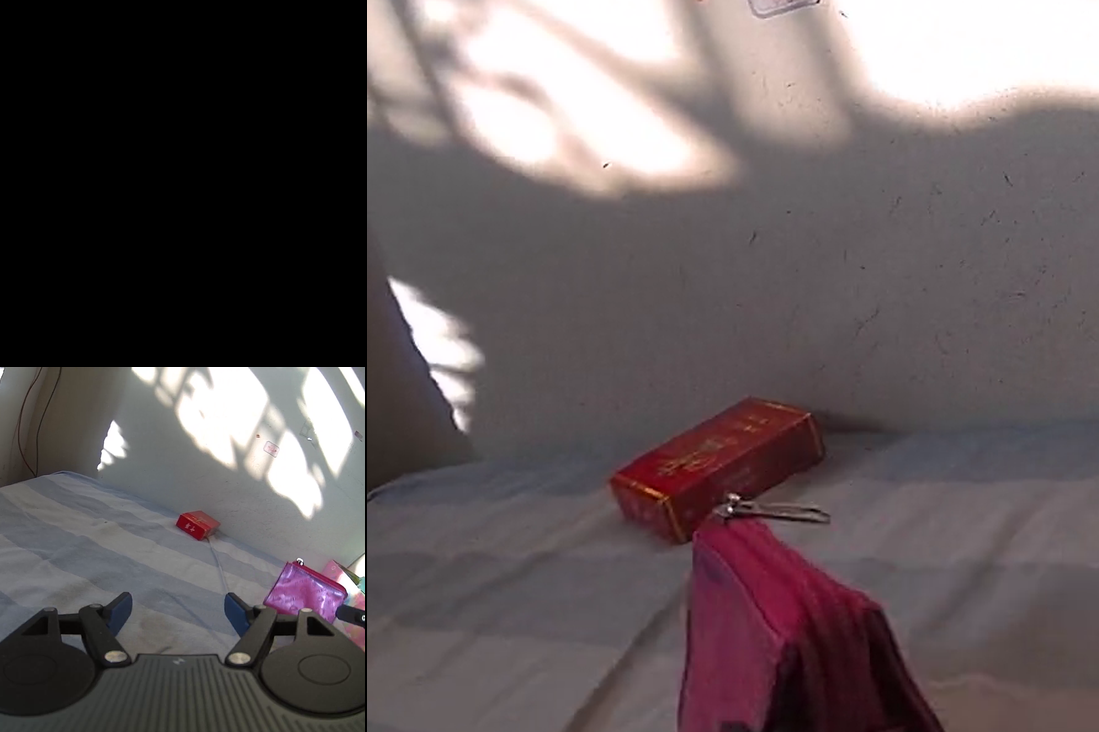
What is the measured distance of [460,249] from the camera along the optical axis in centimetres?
54.3

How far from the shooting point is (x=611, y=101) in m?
0.446

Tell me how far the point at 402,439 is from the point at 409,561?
0.189 m

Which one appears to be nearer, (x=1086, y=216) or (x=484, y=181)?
(x=1086, y=216)

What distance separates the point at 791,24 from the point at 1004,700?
291mm

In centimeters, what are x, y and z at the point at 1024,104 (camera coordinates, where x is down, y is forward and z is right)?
(-11.0, 35.2, 11.6)

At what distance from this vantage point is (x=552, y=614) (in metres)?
0.371

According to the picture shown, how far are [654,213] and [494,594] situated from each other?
20.4 centimetres

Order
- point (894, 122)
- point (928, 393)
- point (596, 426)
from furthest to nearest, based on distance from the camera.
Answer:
point (596, 426) > point (928, 393) > point (894, 122)

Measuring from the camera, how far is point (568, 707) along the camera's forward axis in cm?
30.2

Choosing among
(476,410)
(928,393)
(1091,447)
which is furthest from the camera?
(476,410)

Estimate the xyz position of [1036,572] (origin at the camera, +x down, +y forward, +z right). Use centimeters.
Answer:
(6.6, 28.5, 10.0)

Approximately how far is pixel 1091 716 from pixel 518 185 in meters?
0.406

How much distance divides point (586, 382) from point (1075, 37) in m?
0.335

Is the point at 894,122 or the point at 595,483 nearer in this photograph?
the point at 894,122

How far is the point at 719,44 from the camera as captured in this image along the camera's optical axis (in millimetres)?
406

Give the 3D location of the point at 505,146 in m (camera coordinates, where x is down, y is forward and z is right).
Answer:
(-0.125, 0.491, -0.125)

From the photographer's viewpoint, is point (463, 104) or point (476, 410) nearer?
point (463, 104)

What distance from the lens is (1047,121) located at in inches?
13.77

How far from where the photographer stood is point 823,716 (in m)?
0.117

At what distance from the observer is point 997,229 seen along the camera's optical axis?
0.381 meters

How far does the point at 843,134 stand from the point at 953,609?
0.216 m

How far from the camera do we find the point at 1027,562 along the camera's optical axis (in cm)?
29.2
